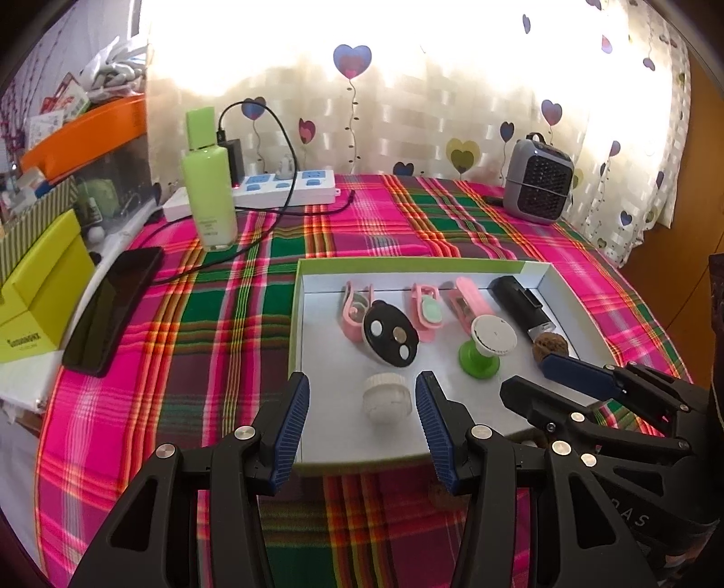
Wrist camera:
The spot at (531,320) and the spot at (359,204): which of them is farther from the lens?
The spot at (359,204)
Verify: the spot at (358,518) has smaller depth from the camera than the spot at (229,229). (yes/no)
Yes
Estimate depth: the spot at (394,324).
Approx. 180 mm
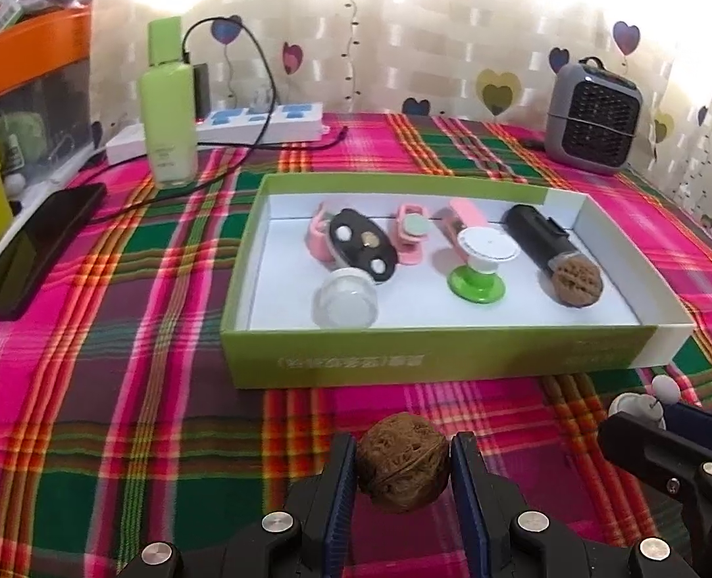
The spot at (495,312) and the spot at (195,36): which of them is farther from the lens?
The spot at (195,36)
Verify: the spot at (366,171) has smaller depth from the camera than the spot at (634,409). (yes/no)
No
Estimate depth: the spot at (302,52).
Approx. 484 mm
